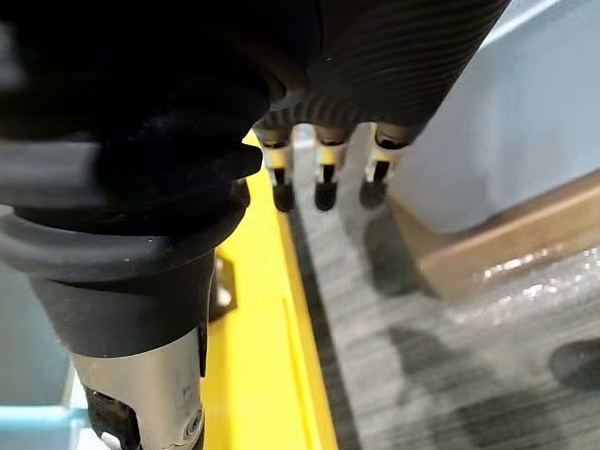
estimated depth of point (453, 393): 47cm.
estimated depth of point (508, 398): 43cm.
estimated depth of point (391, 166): 14cm.
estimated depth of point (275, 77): 6cm.
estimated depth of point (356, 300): 61cm.
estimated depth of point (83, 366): 7cm.
